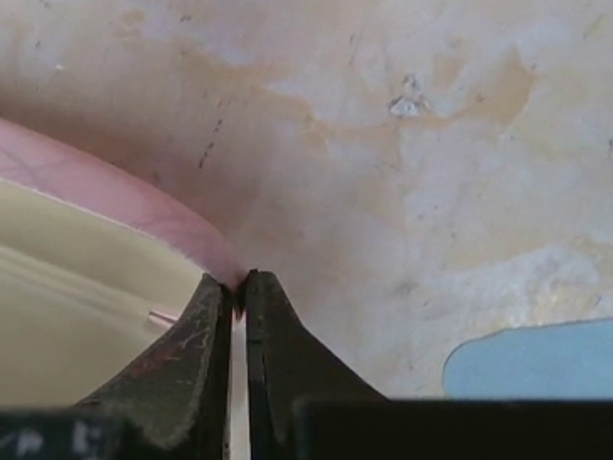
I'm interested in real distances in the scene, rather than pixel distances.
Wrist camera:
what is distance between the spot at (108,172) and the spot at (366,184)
80 millimeters.
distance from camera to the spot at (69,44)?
190 millimeters.
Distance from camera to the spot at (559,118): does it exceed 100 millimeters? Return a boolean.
True
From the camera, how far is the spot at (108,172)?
127 millimeters.
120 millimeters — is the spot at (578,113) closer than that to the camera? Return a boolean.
False
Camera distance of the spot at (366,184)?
185 millimeters.
